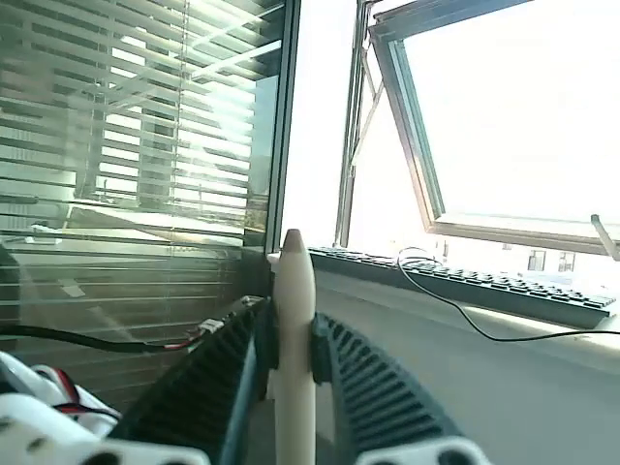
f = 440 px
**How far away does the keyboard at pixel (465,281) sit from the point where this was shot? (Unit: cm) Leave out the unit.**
48.5

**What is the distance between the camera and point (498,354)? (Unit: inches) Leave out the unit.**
19.0

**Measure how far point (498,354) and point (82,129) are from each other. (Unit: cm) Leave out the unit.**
60.4

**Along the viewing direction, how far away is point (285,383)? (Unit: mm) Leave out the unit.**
122

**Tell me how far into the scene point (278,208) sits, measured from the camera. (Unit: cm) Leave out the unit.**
77.9

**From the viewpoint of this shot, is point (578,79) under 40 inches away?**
yes

